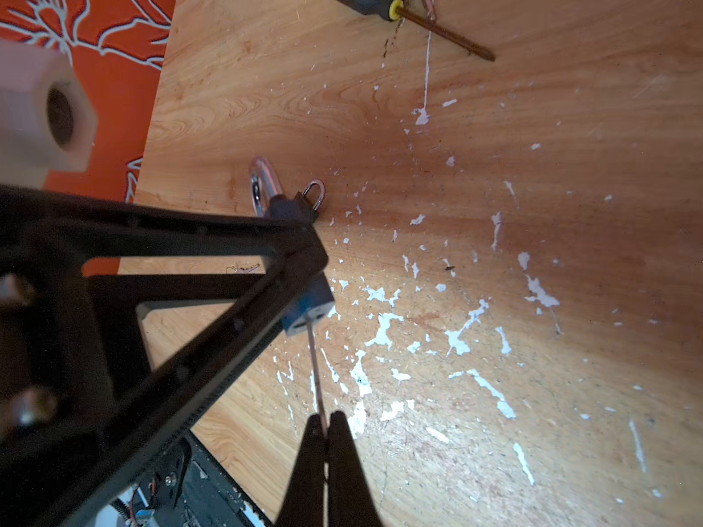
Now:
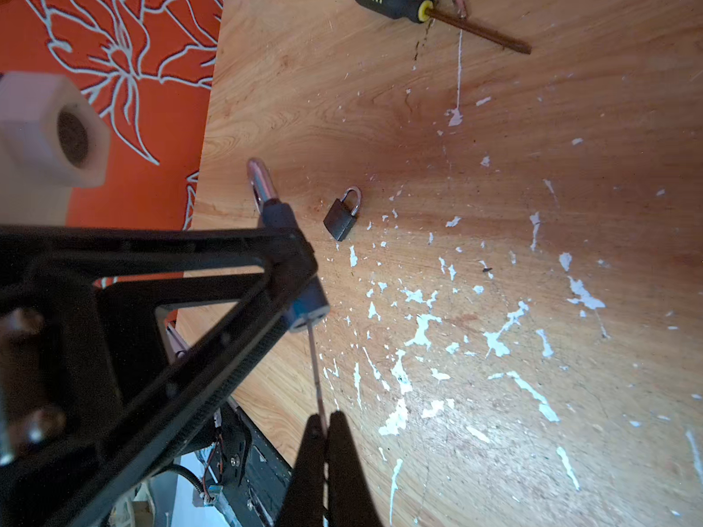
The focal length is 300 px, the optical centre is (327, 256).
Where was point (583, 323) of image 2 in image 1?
[539, 320]
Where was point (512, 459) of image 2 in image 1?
[470, 458]
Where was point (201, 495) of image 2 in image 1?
[127, 522]
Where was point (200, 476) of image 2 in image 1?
[126, 500]
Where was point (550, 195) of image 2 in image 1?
[511, 196]
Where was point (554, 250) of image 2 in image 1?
[513, 250]
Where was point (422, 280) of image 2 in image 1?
[385, 278]
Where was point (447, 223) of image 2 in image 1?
[412, 221]
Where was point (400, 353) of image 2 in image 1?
[360, 353]
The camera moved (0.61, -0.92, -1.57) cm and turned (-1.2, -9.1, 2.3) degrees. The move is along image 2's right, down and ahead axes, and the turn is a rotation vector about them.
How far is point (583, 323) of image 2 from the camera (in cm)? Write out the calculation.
Match in image 1: (539, 320)
Lens distortion: small
Without the rotation = (539, 320) rotated by (1.2, 9.1, -2.3) degrees = (622, 311)
Shift in x = 622 − 583 = 39 px
Pixels from centre = 622 − 327 = 295 px
Depth = (focal length × move right − pixels from centre × move ahead) ÷ shift = (300 × 0.61 − 295 × (-1.57)) ÷ 39 = (183 − (-463.15)) ÷ 39 = 646.15 ÷ 39 = 16.6 cm
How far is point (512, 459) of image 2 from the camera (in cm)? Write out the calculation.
Match in image 1: (470, 458)
Lens distortion: small, but non-square pixels can throw off triangulation
Estimated depth ≈ 18.5 cm
